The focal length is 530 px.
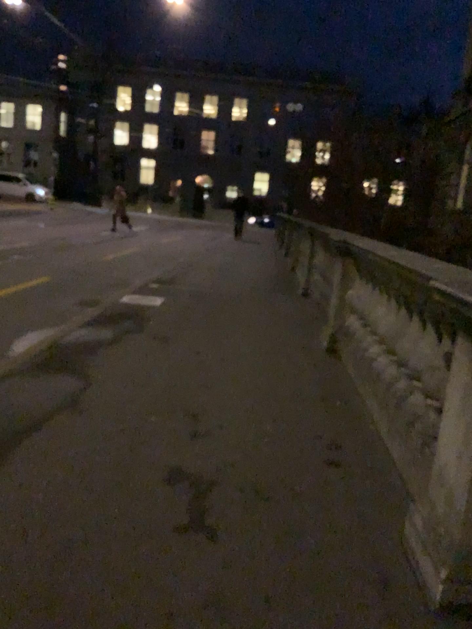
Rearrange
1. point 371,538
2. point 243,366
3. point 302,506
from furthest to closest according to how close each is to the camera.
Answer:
1. point 243,366
2. point 302,506
3. point 371,538

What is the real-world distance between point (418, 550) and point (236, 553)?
26.6 inches

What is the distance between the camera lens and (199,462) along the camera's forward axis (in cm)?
265

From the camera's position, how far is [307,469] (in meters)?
2.66

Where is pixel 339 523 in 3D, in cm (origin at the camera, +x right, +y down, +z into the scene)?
(44, 91, 222)

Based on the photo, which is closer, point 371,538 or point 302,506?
point 371,538

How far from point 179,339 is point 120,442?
2.15 m

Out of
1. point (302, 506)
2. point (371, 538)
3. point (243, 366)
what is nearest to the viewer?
point (371, 538)

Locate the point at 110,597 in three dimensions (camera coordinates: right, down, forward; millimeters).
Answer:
(-408, 950, 1729)

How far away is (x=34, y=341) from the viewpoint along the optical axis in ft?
15.5

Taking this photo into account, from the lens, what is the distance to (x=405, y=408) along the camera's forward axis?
281 cm

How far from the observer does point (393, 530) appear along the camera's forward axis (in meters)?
2.19

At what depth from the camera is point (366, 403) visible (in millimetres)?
3473

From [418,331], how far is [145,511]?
167 centimetres

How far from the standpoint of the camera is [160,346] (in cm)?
466

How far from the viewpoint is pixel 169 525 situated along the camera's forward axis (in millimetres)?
2111

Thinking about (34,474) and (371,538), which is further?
(34,474)

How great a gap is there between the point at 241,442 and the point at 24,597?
4.66 ft

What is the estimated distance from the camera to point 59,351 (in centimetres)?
440

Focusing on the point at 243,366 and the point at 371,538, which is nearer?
the point at 371,538

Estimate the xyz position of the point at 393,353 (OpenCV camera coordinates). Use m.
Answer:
(0.97, 0.28, 3.22)

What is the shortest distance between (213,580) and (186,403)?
1.65 m

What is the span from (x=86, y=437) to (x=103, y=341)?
1972 millimetres
